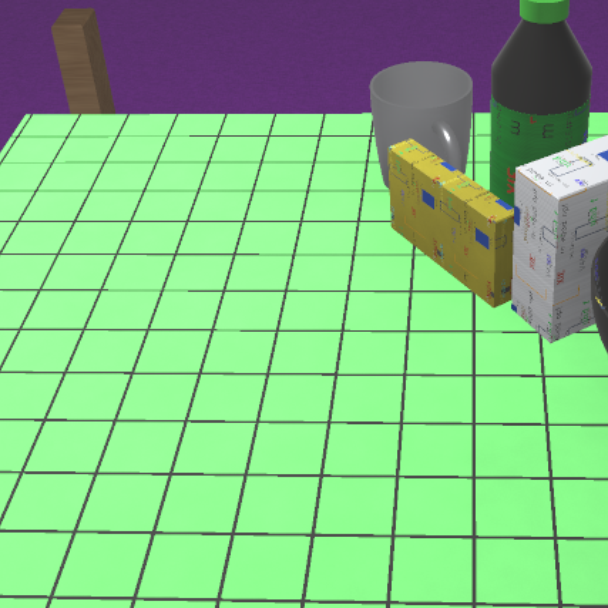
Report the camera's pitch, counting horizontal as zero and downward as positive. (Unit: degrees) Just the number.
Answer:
37
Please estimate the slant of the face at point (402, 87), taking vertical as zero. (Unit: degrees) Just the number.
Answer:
2
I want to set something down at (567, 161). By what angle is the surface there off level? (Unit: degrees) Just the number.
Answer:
0
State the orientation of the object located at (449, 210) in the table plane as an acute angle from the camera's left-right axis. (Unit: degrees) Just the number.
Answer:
59
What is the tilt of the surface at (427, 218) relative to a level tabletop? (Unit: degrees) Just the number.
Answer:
90
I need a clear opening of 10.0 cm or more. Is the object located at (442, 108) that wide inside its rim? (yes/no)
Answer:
No
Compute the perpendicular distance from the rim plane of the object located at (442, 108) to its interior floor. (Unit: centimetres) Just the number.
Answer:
7.1
